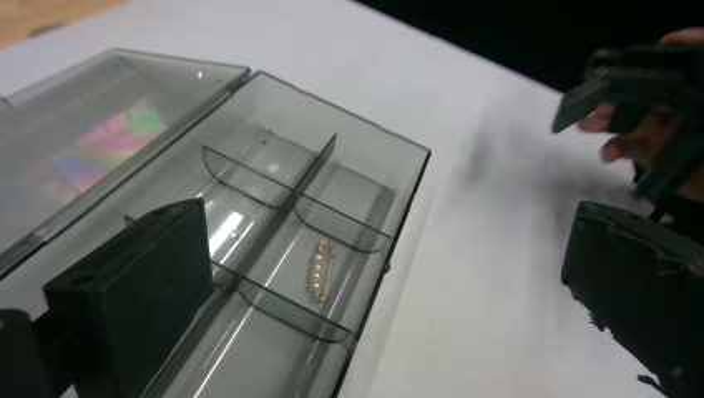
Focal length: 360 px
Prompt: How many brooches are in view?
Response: Just one

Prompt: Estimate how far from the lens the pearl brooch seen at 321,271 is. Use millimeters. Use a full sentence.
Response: From where the picture was taken, the pearl brooch seen at 321,271 is about 204 millimeters away.

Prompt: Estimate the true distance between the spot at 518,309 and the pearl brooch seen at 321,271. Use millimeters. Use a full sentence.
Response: The distance from the spot at 518,309 to the pearl brooch seen at 321,271 is 127 millimeters.

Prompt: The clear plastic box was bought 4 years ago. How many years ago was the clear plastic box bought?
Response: 4 years ago

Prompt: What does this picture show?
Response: An open, see-through plastic box with dividers sits on a white surface, with a small pearl pin in one compartment and dark gripper parts around the edges.

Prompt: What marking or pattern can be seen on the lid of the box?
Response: There is a rainbow-coloured sheen on it.

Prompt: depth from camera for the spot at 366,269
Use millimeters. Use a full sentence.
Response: The distance between the lens and the spot at 366,269 is 212 millimeters.

